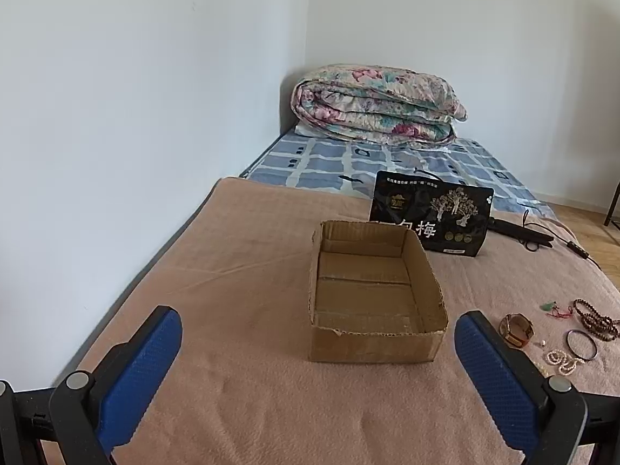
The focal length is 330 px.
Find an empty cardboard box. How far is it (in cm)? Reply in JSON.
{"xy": [377, 302], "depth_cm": 48.6}
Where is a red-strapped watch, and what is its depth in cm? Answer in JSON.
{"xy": [516, 329], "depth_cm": 43.4}
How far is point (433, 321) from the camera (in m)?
0.411
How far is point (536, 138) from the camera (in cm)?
169.0
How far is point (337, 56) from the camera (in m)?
1.675
